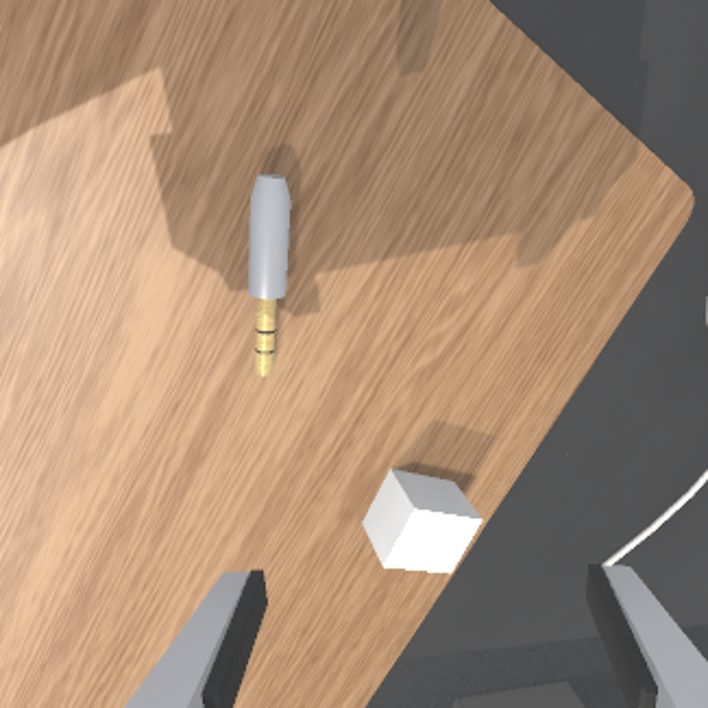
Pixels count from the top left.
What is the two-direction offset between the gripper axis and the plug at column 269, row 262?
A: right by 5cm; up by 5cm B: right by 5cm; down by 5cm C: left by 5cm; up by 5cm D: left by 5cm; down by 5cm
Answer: C
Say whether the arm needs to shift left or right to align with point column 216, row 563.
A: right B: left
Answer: B
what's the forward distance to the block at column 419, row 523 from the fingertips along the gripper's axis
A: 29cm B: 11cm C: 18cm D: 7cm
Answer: B
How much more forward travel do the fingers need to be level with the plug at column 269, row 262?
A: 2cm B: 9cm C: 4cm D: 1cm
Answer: B
